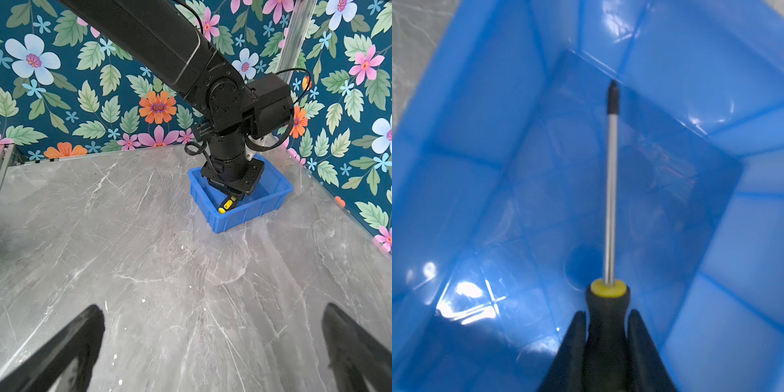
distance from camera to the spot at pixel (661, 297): 11.9 centimeters
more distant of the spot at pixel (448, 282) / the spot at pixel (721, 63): the spot at pixel (448, 282)
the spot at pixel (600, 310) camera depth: 8.1 centimeters
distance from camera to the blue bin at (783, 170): 9.0 centimeters
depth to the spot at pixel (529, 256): 11.6 centimeters
